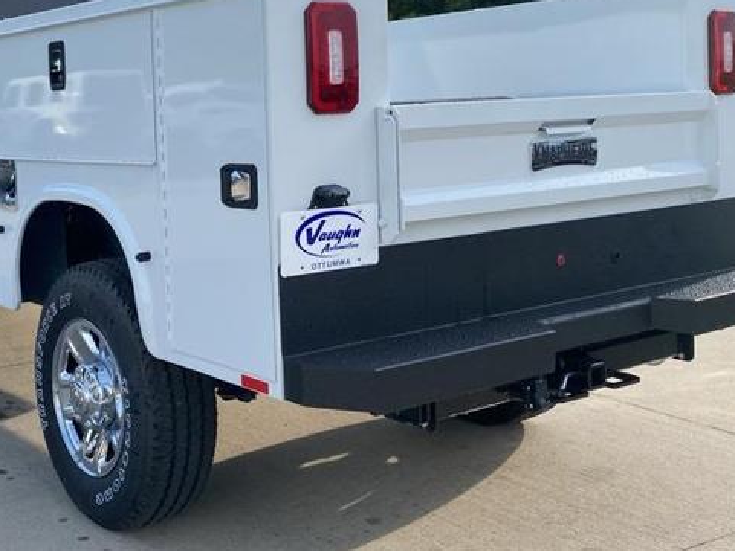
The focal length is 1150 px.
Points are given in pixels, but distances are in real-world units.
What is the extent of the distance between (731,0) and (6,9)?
11.1 feet

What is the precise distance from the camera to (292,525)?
428 centimetres

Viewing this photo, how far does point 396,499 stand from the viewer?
4544 mm

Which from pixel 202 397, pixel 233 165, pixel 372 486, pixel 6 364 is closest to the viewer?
pixel 233 165

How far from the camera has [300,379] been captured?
3.21 meters

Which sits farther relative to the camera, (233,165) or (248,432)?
(248,432)

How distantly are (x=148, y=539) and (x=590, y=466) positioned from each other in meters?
1.86

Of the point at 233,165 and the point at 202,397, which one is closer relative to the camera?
the point at 233,165

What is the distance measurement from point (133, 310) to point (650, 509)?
203 cm

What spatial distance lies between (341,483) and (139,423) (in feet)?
3.82

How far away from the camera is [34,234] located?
458cm

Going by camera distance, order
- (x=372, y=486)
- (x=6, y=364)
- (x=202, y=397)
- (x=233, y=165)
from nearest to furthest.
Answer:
(x=233, y=165) → (x=202, y=397) → (x=372, y=486) → (x=6, y=364)

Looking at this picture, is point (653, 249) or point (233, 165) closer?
point (233, 165)

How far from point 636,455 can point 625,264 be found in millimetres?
1131

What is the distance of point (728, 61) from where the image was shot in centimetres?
450

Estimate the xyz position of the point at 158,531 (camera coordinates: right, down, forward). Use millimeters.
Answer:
(-752, 919, 4164)

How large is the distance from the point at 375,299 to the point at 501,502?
55.1 inches

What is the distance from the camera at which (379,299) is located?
3.46 metres

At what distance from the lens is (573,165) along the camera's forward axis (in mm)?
3999

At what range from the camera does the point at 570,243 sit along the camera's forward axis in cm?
402

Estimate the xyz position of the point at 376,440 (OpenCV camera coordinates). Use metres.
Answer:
(0.03, 0.73, 5.25)

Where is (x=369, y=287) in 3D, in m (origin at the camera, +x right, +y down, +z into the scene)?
(0.00, 0.03, 3.42)

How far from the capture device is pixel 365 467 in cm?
489
